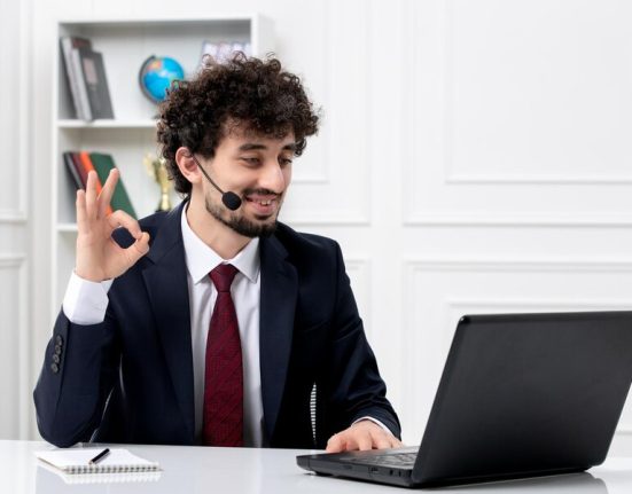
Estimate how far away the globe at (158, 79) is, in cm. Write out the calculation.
Opposite edges: (176, 60), (143, 94)
True size across the line of sight ~ 17.8 cm
Size in pixels = sqrt((176 - 143)**2 + (94 - 60)**2) = 47 px
Focal length ~ 1130 px
Distance = focal length * true size / size in pixels = 1130 * 17.8 / 47 = 428.0 cm
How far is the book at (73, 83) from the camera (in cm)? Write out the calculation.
Opposite edges: (77, 36), (77, 118)
True size across the line of sight ~ 30.5 cm
Size in pixels = 118 - 36 = 82 px
Distance = focal length * true size / size in pixels = 1130 * 30.5 / 82 = 420.3 cm
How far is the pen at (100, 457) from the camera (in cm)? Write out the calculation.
Opposite edges: (90, 464), (109, 448)
True size across the line of sight ~ 3.7 cm
Size in pixels = sqrt((109 - 90)**2 + (464 - 448)**2) = 25 px
Distance = focal length * true size / size in pixels = 1130 * 3.7 / 25 = 167.2 cm
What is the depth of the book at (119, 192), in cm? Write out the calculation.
Opposite edges: (104, 153), (132, 217)
True size across the line of sight ~ 26.2 cm
Size in pixels = sqrt((132 - 104)**2 + (217 - 153)**2) = 70 px
Distance = focal length * true size / size in pixels = 1130 * 26.2 / 70 = 422.9 cm
